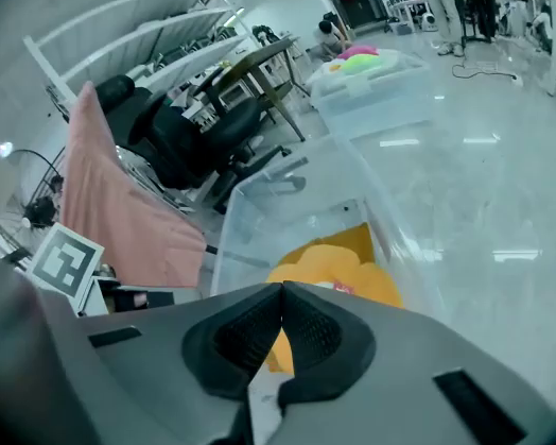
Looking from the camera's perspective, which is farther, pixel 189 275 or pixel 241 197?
pixel 241 197

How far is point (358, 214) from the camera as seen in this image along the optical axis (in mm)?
546

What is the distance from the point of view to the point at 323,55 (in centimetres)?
169.9

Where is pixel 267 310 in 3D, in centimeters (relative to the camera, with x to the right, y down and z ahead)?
(-0.6, 5.5, 9.5)

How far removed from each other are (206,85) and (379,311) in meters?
1.085

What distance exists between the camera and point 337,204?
61.4 centimetres

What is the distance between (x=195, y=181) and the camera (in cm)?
57.8

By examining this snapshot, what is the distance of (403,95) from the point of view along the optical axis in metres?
0.481

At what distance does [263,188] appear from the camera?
0.570 meters

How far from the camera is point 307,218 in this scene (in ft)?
2.188

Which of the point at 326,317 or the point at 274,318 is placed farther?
the point at 274,318

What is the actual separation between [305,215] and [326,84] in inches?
37.01

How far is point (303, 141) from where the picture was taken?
1.007 metres

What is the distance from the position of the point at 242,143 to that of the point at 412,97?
82.7cm

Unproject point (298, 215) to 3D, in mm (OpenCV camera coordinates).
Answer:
(91, -32, 698)

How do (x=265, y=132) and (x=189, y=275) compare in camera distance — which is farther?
(x=265, y=132)

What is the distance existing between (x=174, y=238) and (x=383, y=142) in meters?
0.928

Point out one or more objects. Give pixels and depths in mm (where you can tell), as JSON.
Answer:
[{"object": "flower pillow", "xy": [318, 264]}, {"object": "bin", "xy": [264, 201], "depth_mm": 623}]
